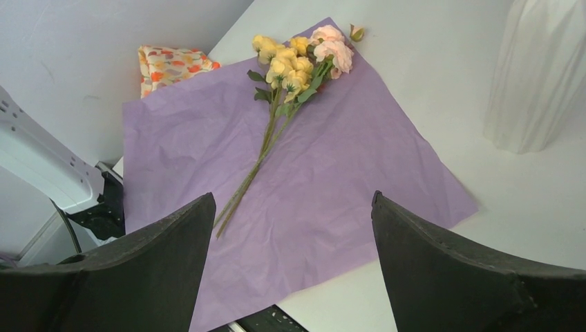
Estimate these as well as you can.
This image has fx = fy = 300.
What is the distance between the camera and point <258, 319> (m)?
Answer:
0.411 meters from the camera.
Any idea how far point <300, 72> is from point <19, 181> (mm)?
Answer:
About 661 millimeters, straight-line.
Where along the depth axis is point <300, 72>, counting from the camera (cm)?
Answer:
About 56.7 centimeters from the camera.
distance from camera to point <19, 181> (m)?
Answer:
It's about 0.651 meters away.
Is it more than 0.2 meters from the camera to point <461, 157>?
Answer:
Yes.
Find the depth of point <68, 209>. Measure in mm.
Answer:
It's roughly 434 millimeters from the lens.
